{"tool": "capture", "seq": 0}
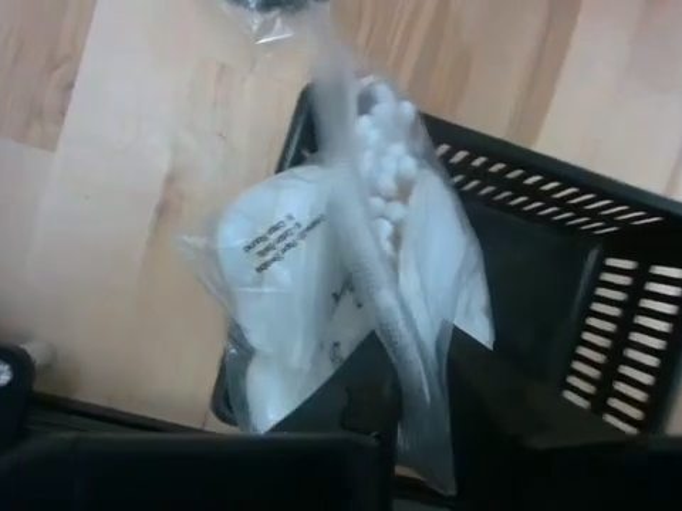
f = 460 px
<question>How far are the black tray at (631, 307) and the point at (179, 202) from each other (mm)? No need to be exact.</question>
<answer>190</answer>
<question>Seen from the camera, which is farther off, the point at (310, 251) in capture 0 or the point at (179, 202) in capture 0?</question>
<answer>point at (179, 202) in capture 0</answer>
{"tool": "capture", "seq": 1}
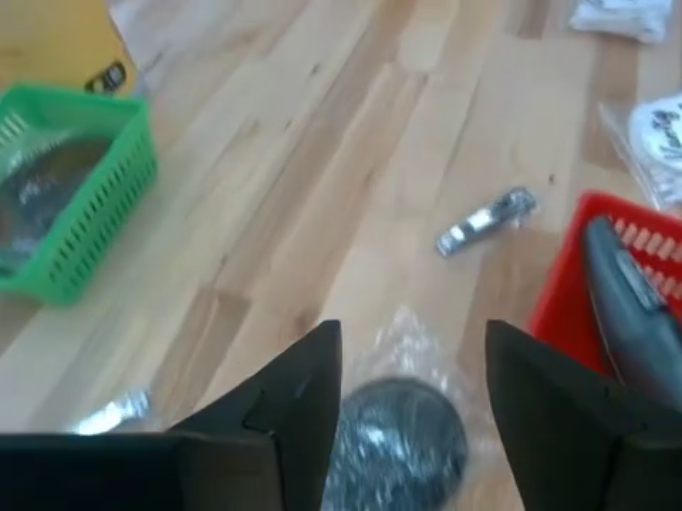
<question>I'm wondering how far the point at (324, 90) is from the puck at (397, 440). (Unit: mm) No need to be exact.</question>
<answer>302</answer>
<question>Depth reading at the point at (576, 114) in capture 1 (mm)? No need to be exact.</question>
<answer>369</answer>
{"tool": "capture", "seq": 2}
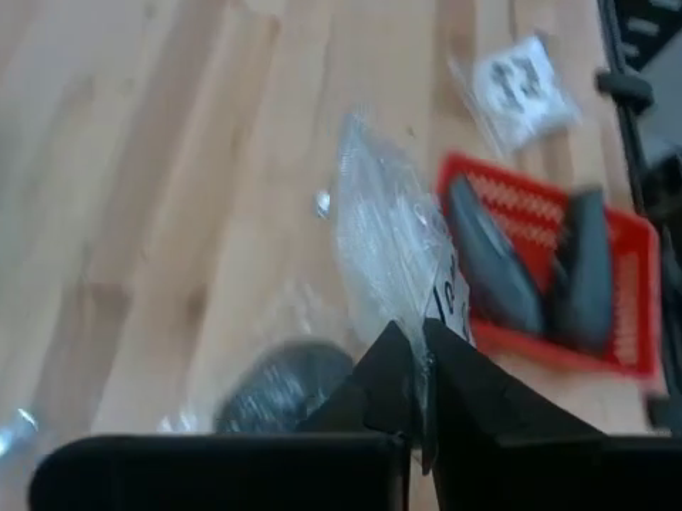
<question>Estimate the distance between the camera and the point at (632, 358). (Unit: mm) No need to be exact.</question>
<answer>265</answer>
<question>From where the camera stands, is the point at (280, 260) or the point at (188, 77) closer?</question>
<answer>point at (280, 260)</answer>
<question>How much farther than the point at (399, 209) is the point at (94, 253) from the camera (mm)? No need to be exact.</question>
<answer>172</answer>
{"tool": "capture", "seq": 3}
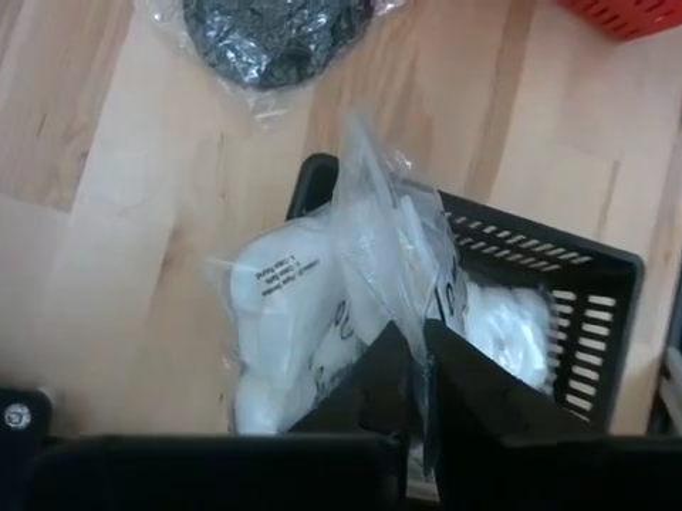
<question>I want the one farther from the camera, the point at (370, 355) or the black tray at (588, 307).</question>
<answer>black tray at (588, 307)</answer>
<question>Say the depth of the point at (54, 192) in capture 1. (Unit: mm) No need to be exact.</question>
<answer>303</answer>
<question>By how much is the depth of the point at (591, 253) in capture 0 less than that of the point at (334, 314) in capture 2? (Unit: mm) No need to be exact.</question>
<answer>99</answer>
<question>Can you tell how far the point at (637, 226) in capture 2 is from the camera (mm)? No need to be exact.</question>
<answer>293</answer>
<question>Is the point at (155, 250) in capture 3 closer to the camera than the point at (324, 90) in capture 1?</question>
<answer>yes</answer>
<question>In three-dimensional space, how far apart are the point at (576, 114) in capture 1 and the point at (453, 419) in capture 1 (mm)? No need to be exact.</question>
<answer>277</answer>
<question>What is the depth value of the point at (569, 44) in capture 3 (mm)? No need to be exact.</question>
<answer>249</answer>
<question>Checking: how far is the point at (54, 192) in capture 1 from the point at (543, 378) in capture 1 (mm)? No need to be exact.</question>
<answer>319</answer>
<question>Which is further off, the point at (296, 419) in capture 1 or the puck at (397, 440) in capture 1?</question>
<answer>puck at (397, 440) in capture 1</answer>
